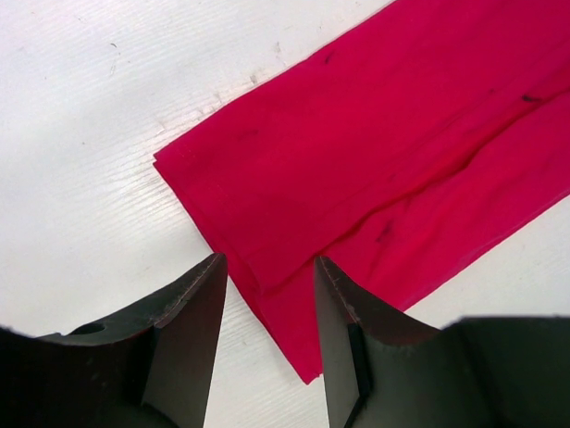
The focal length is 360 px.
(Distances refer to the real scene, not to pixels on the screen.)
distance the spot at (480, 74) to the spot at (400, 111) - 7.3 centimetres
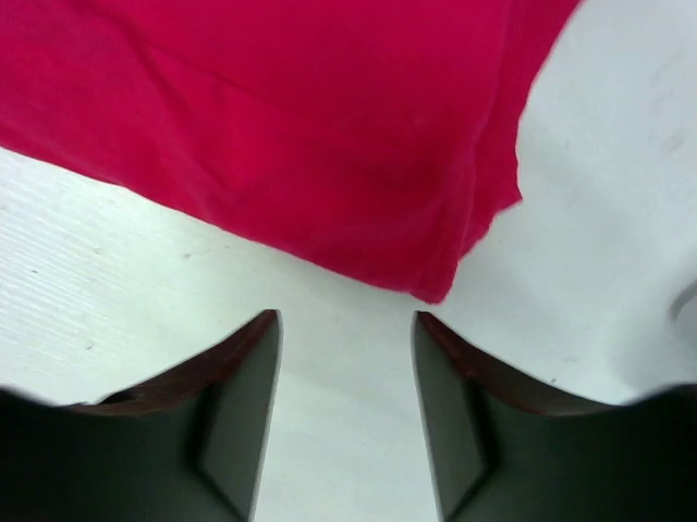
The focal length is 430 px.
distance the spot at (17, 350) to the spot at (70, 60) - 13.4 centimetres
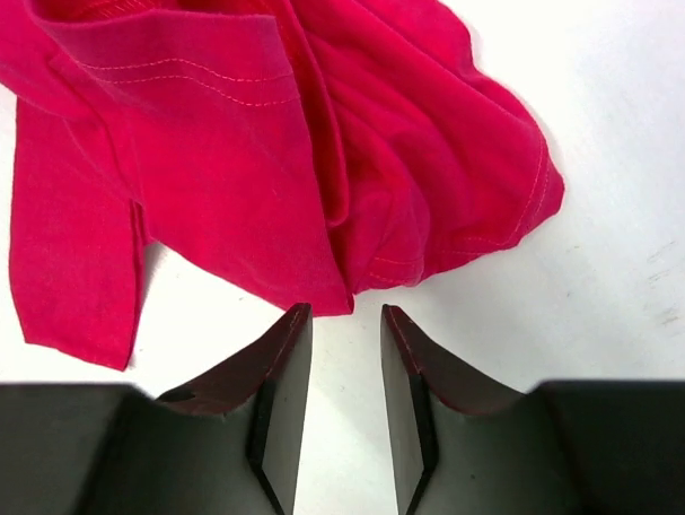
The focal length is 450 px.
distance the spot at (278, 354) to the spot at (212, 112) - 7.9 centimetres
